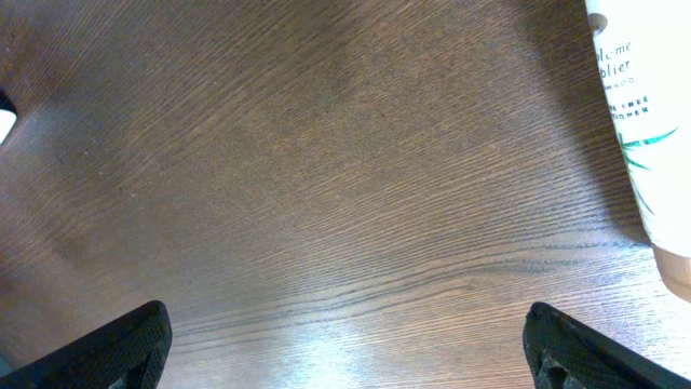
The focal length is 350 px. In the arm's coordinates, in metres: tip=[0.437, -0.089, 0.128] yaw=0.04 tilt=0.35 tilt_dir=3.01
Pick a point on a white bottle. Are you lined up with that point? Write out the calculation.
White bottle: pixel (637, 119)
Going straight down, the gripper lands at: (418, 175)
Offset right in the image ≈ 0.085 m
Offset up in the image ≈ 0.046 m
Image right, in the arm's axes = (cos(yaw), sin(yaw)) = (cos(0.04), sin(0.04)) = (0.999, 0.040)
Image up, in the arm's axes = (-sin(yaw), cos(yaw)) = (-0.040, 0.999)
Move = offset right × image right + offset up × image up = 0.085 × (0.999, 0.040) + 0.046 × (-0.040, 0.999) = (0.083, 0.049) m
Target = tip + move = (0.437, -0.089) + (0.083, 0.049) = (0.520, -0.040) m
Length of the move = √(0.083² + 0.049²) = 0.096 m
Lined up (within 0.02 m)? 0.096 ≥ 0.02, so no
